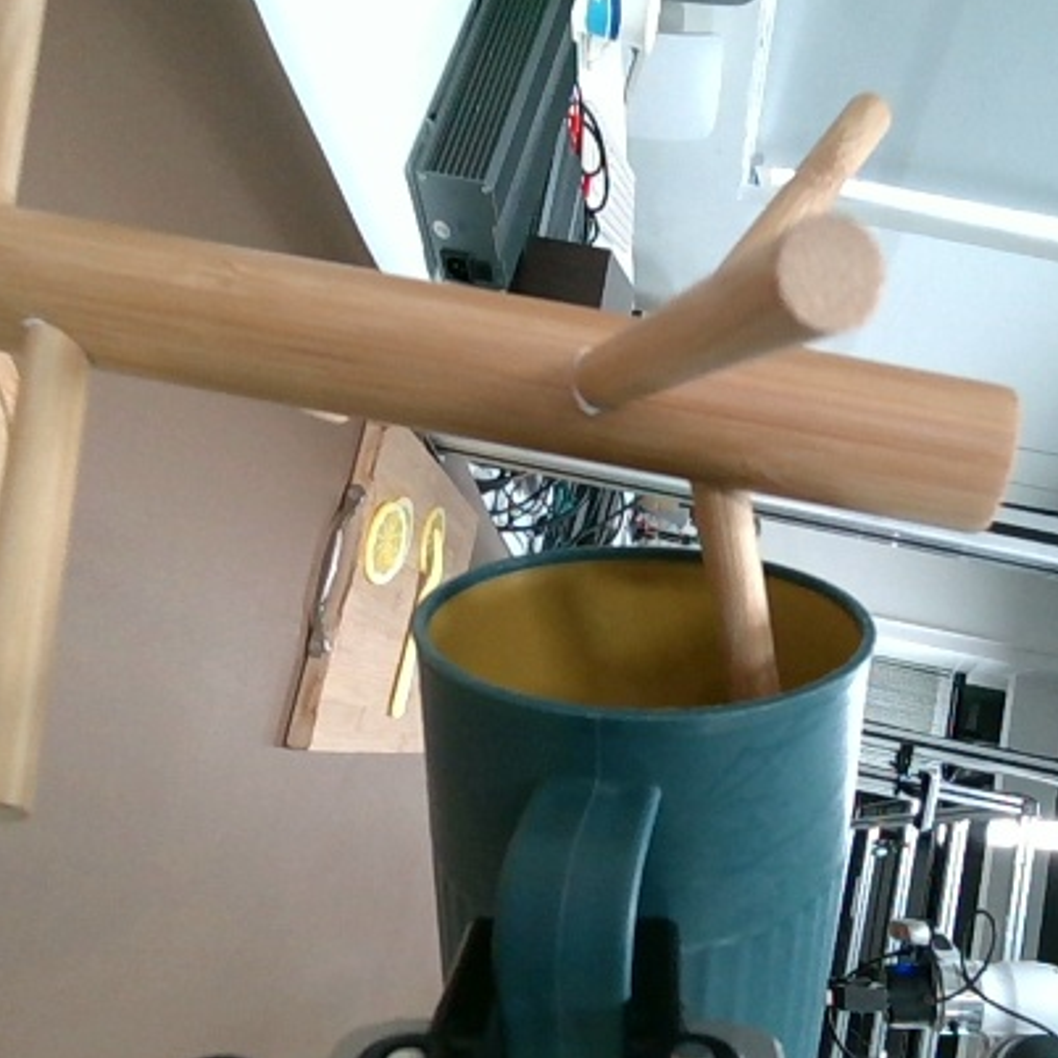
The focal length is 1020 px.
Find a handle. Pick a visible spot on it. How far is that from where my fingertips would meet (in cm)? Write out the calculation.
Where the fingertips would meet: pixel (570, 976), depth ~ 16.4 cm
Handle: pixel (569, 880), depth ~ 13.1 cm
Forward = object depth - fingertip depth = 13.1 - 16.4 = -3.3 cm
Right of the fingertips ~ 0.2 cm
Down from the fingertips ~ -2.5 cm
Total distance = sqrt(forward**2 + right**2 + down**2) = sqrt((-3.3)**2 + 0.2**2 + (-2.5)**2) = 4.1 cm
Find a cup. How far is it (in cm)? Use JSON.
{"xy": [606, 796], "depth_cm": 14.0}
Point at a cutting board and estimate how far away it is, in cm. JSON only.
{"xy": [343, 698], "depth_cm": 71.2}
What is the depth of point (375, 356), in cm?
15.9
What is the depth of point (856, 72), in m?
2.82
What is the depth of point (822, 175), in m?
0.19
